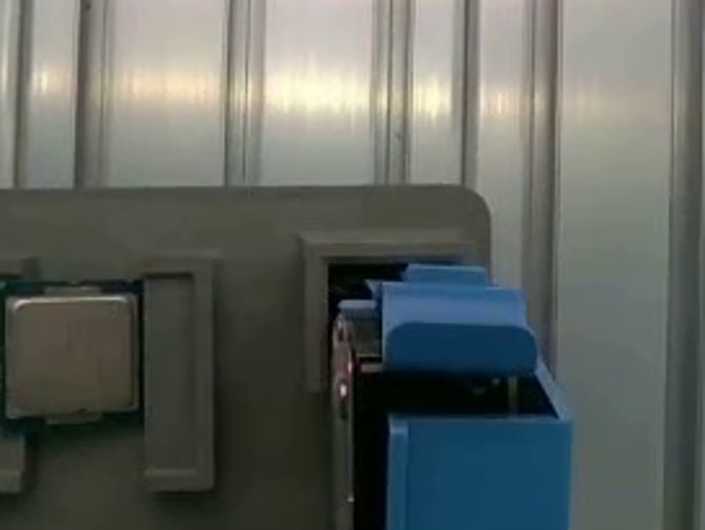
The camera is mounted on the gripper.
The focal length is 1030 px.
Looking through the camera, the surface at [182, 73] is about 0.273 m away.
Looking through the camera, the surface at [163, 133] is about 0.273 m away.
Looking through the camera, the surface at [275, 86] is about 0.273 m away.
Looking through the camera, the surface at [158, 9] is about 0.273 m away.
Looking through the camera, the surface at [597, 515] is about 0.277 m away.
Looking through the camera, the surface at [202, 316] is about 0.257 m away.
